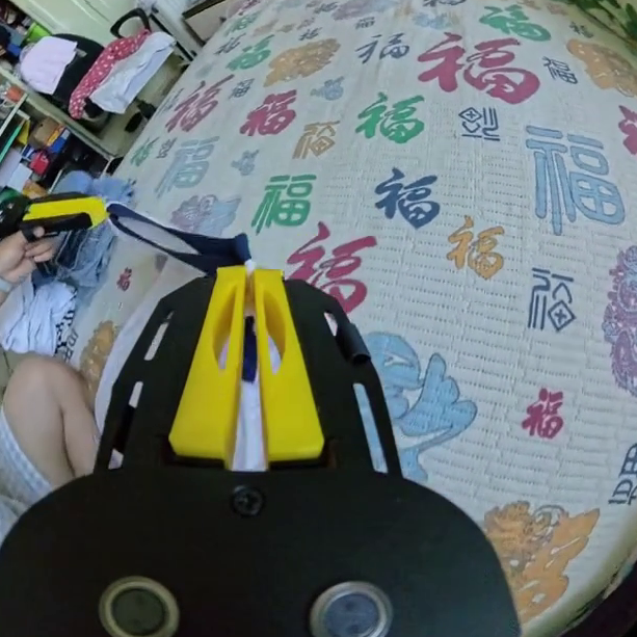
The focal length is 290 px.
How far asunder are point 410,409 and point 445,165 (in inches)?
12.76

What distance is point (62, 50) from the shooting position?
769mm

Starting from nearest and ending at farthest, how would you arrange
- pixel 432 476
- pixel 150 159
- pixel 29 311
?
pixel 432 476 → pixel 29 311 → pixel 150 159

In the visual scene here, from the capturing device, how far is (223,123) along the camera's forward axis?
576mm

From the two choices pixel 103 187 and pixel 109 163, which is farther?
pixel 109 163

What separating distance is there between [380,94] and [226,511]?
596 mm

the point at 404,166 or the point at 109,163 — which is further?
the point at 109,163

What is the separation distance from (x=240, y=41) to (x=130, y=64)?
74.2 centimetres

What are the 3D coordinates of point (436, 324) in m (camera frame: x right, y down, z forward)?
(0.139, 0.010, 0.335)

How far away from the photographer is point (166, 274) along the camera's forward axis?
499mm

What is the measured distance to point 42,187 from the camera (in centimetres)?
165.2

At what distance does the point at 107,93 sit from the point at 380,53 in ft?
4.350

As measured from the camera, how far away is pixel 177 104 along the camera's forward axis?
0.717 meters

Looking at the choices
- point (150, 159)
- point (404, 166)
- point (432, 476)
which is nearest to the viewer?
point (432, 476)

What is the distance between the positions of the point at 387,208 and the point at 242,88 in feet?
1.883

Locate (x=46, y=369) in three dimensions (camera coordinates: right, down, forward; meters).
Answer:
(-0.576, 0.137, 0.446)

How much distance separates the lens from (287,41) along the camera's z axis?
0.599 metres

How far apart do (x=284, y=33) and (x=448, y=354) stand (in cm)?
97.9

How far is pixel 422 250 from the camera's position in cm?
35.5

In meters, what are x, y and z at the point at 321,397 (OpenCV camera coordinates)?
(0.001, 0.020, 0.074)

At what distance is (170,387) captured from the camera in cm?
6.8

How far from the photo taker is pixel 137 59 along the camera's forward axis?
87.9cm

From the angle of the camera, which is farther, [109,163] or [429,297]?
[109,163]
